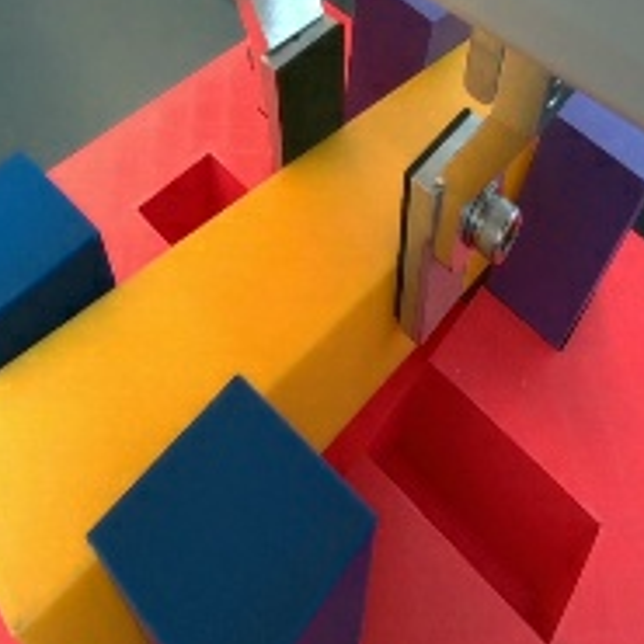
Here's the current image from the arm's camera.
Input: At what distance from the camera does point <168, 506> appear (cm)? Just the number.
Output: 8.5
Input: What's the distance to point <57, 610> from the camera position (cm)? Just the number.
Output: 8.1
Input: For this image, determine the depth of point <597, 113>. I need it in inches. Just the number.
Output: 5.8
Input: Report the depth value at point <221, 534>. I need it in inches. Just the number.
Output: 3.2
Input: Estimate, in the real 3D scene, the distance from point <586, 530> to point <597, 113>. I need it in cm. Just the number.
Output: 9.0
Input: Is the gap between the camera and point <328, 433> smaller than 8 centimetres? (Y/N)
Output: N
